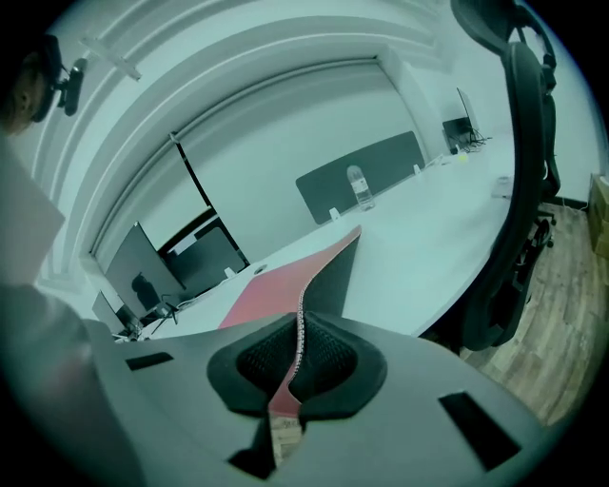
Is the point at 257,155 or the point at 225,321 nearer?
the point at 225,321

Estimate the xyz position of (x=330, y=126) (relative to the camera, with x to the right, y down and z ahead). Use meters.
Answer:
(0.188, -0.752, 0.803)

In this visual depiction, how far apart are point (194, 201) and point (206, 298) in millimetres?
643

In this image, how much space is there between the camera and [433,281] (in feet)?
0.557

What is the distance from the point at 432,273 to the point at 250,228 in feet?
3.007

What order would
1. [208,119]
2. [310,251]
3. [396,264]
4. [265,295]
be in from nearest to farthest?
[396,264], [265,295], [310,251], [208,119]

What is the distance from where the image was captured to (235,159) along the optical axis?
2.595 feet

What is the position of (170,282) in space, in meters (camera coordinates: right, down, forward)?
(-0.572, 0.183, 0.484)

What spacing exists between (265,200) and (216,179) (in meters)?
0.352

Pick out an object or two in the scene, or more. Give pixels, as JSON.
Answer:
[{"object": "black chair", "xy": [520, 189]}]

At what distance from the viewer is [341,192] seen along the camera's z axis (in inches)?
25.33

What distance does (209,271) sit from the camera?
0.657 m

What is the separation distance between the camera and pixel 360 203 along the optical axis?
0.582 meters

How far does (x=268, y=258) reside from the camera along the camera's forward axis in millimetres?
669

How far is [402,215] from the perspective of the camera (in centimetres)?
38.7

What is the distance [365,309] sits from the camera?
0.656ft

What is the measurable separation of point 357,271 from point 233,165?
3.022 ft

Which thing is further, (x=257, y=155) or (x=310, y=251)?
(x=257, y=155)
